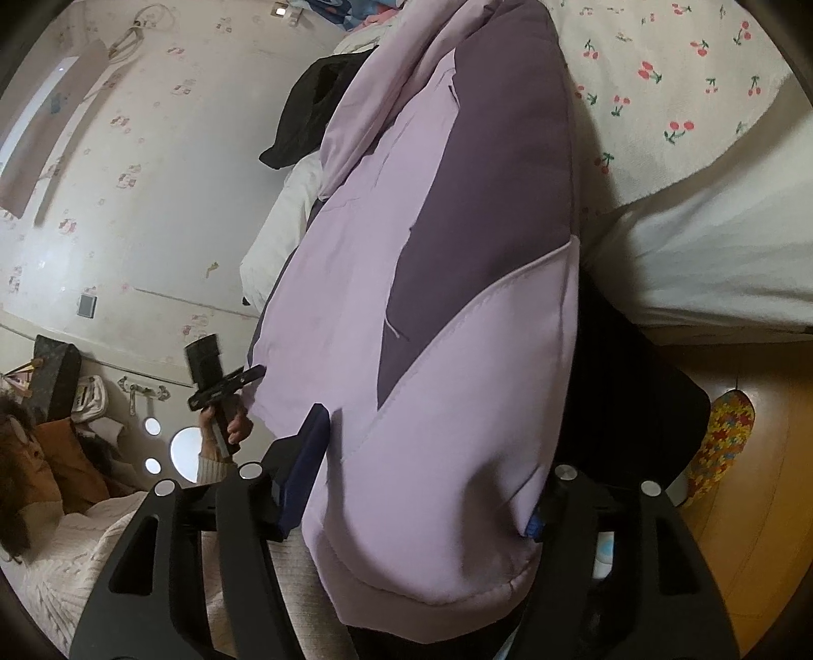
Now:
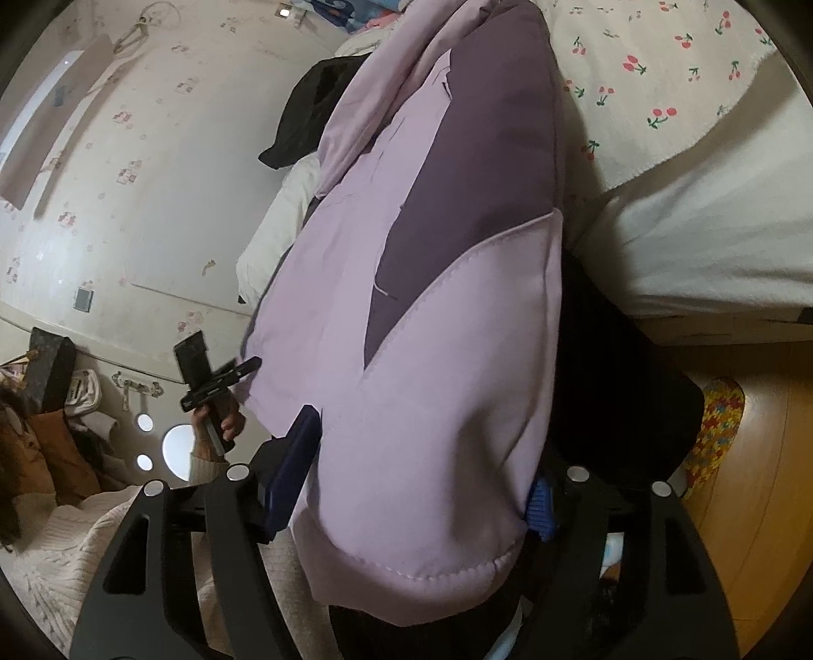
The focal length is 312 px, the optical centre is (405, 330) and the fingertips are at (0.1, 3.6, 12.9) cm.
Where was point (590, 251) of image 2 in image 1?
[601, 263]
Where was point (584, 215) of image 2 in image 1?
[596, 227]
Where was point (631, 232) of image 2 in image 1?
[644, 246]
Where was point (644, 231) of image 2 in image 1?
[657, 245]
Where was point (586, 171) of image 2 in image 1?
[600, 184]
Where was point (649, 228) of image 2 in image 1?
[662, 243]
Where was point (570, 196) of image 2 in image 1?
[583, 210]
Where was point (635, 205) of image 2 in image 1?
[649, 220]
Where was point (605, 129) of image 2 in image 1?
[619, 141]
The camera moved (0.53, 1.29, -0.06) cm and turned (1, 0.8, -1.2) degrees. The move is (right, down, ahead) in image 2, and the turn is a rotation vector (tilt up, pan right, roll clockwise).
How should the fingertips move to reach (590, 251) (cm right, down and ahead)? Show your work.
In image 1: (601, 263)
Lens distortion: too large to triangulate
Depth ≈ 16.2 cm
Right of the camera ≈ 11.3 cm
Down from the camera ≈ -4.8 cm
Offset = (right, down, depth) - fingertips = (11.3, -4.8, 16.2) - (0.1, 3.6, 12.9) = (11.2, -8.4, 3.3) cm
Between the fingers? no
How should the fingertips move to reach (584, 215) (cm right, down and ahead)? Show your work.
In image 1: (596, 227)
Lens distortion: too large to triangulate
Depth ≈ 14.8 cm
Right of the camera ≈ 10.3 cm
Down from the camera ≈ -6.6 cm
Offset = (right, down, depth) - fingertips = (10.3, -6.6, 14.8) - (0.1, 3.6, 12.9) = (10.2, -10.2, 1.9) cm
Between the fingers? no
